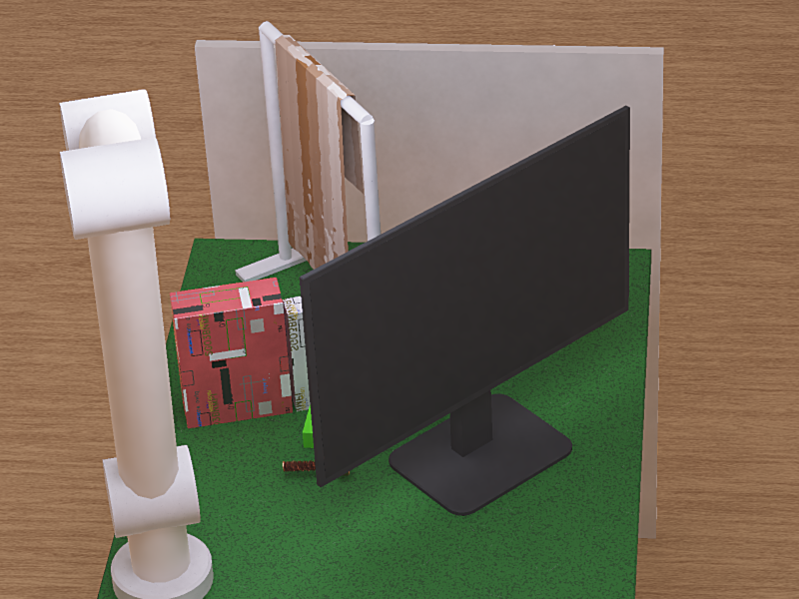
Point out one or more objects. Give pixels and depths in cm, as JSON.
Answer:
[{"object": "box", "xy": [232, 352], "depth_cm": 383.1}]

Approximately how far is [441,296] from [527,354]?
23.3cm

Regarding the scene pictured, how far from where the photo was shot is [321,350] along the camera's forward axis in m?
3.490

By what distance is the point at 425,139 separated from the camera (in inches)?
171.07

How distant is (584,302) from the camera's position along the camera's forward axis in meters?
3.811

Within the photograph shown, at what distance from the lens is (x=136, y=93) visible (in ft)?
11.475

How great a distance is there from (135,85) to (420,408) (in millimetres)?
2536

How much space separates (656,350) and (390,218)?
1.664 feet

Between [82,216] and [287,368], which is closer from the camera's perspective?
[82,216]

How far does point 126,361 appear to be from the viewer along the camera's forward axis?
3313 millimetres

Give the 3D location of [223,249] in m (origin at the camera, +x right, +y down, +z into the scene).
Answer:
(-0.273, -0.078, 4.239)

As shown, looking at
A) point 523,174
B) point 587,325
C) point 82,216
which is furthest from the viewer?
point 587,325

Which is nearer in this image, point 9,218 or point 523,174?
point 523,174

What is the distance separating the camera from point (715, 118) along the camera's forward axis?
19.200 ft

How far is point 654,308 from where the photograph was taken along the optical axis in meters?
4.506

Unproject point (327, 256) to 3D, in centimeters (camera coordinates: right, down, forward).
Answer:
(-10.6, -6.3, 399.6)

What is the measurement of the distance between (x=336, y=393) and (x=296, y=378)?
339 millimetres

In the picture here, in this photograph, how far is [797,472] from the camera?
4.939m
